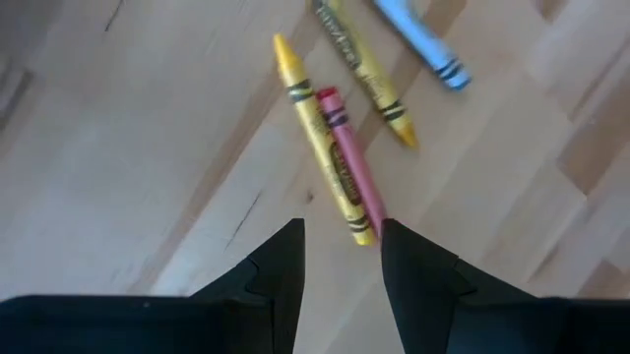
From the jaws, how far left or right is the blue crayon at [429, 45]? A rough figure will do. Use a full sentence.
Compared with the fingertips, the blue crayon at [429, 45] sits off to the side by 3 centimetres to the right.
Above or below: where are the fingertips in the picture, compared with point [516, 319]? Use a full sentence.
The fingertips appear above point [516, 319] in the picture.
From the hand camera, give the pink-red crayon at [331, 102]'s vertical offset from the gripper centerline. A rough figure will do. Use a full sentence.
The end-effector-frame vertical offset from the gripper line to the pink-red crayon at [331, 102] comes out to 4 centimetres up.
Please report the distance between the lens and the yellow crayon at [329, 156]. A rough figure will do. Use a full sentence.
The range from the camera to the yellow crayon at [329, 156] is 13 centimetres.
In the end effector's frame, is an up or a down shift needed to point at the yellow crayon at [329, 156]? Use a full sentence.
In gripper coordinates, the vertical direction toward the yellow crayon at [329, 156] is up.
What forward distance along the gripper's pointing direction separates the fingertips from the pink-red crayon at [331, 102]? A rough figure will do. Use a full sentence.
Projected onto the approach axis, the distance from the fingertips to the pink-red crayon at [331, 102] comes to 3 centimetres.
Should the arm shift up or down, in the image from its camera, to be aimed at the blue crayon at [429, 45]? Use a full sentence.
The gripper, to aim squarely at the blue crayon at [429, 45], must move in the image up.
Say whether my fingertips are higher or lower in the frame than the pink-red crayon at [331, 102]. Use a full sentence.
The fingertips are lower in the frame.
